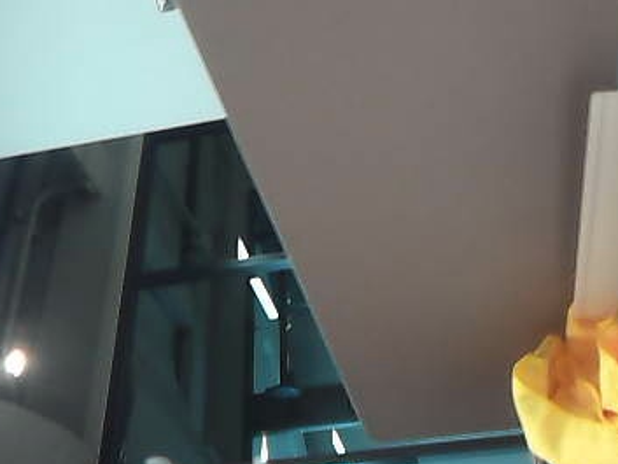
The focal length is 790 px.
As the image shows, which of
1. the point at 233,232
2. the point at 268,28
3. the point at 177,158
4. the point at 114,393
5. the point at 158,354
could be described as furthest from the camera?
the point at 233,232

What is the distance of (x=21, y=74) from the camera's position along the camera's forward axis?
7.529 feet

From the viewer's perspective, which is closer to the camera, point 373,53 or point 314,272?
point 373,53

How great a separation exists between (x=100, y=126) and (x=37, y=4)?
390 mm

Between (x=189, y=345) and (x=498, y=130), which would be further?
(x=189, y=345)

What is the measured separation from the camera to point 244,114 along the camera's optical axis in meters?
0.641

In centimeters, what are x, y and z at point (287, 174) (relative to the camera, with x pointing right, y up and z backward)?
(-1.9, 5.2, -70.8)

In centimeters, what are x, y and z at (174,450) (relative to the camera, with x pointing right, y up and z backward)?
(-74.0, -119.4, -445.0)

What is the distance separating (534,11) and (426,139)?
148 mm

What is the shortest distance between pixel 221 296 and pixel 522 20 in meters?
5.289

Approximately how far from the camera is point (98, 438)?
3.616 meters

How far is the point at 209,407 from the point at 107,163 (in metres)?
1.763

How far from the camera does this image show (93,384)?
373.4 centimetres

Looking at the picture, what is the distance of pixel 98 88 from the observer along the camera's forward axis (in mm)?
2309

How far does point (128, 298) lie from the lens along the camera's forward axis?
4059mm

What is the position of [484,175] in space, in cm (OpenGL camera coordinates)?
(15.8, 5.1, -72.3)

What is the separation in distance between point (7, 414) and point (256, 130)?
8.693 ft

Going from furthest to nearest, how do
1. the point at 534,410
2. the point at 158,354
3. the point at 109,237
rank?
the point at 158,354, the point at 109,237, the point at 534,410

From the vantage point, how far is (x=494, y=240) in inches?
31.88

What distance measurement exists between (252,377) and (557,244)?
5178 mm

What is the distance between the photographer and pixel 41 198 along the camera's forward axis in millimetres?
3792

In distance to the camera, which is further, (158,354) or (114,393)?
(158,354)

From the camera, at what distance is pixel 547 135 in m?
0.684
